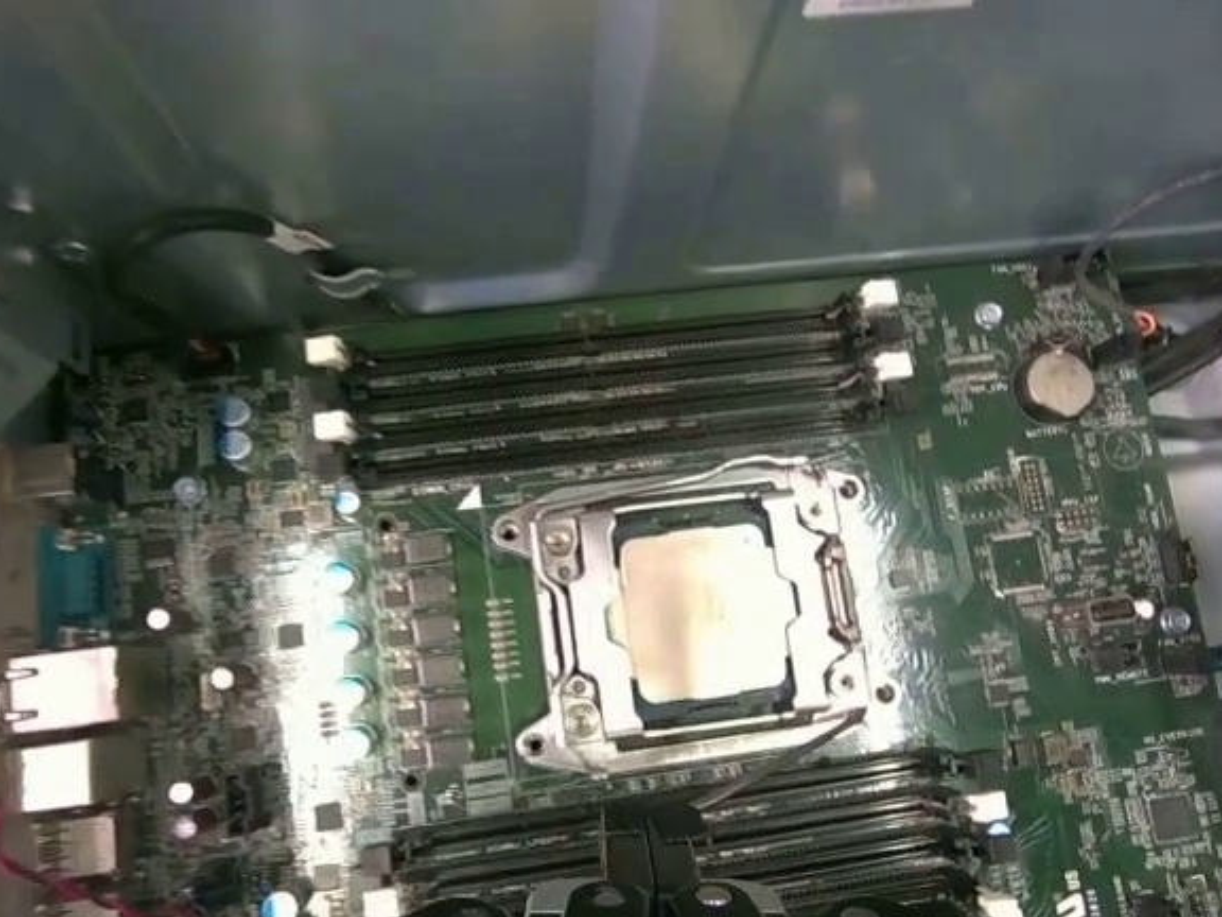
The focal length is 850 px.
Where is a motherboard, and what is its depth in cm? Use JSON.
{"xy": [1044, 576], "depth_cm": 23.3}
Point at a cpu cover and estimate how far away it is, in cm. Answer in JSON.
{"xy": [822, 606], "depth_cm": 22.1}
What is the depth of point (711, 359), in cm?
23.3
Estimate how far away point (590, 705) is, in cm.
21.4
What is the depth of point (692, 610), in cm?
21.6
